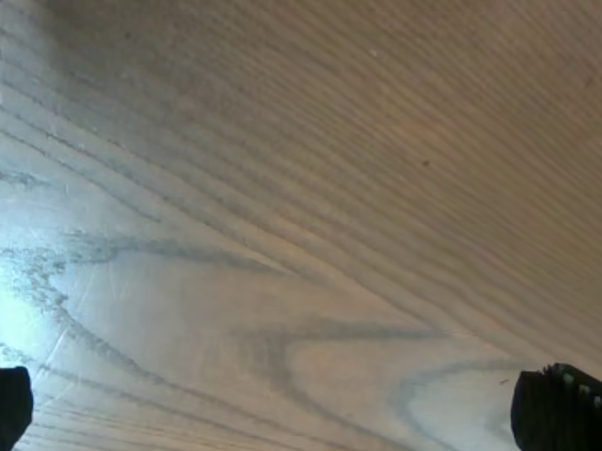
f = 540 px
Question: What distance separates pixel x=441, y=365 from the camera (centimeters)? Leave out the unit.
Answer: 31.5

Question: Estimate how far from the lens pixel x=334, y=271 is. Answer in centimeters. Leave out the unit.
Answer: 25.2

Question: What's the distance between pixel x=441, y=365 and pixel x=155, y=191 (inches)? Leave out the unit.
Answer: 7.9

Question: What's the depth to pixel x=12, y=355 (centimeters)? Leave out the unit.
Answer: 21.1

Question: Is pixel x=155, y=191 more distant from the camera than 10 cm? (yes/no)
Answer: Yes.

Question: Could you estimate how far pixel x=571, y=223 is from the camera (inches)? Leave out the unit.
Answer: 11.8

